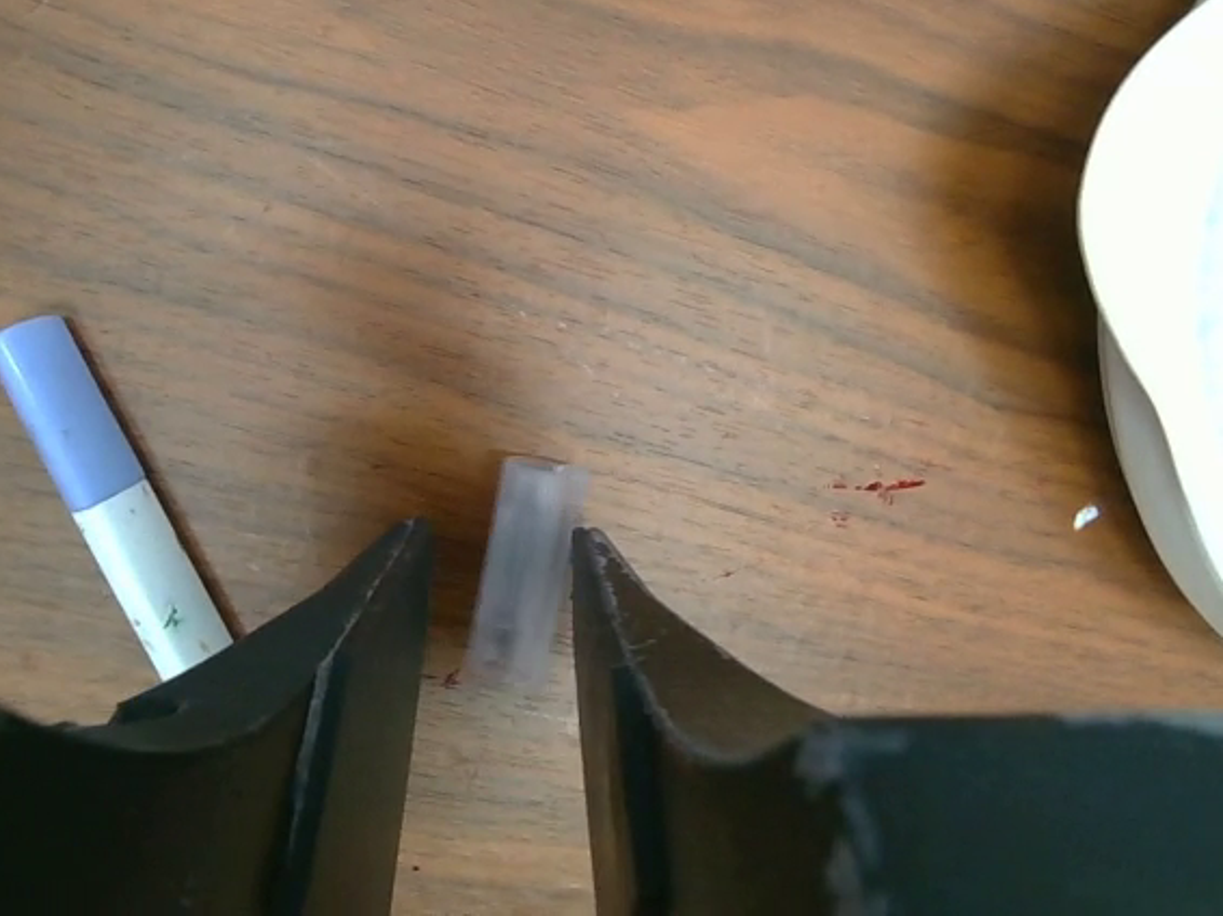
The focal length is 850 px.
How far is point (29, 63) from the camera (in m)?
0.13
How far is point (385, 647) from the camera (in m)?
0.11
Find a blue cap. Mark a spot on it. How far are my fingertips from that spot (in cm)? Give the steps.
Where the fingertips would meet: pixel (498, 543), depth ~ 14.8 cm
Blue cap: pixel (91, 463), depth ~ 13.3 cm
Forward = object depth - fingertip depth = 13.3 - 14.8 = -1.5 cm
Right of the fingertips ~ -6.4 cm
Down from the fingertips ~ -1.5 cm
Straight-line distance = sqrt(forward**2 + right**2 + down**2) = sqrt((-1.5)**2 + (-6.4)**2 + (-1.5)**2) = 6.7 cm
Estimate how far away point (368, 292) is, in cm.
14.4
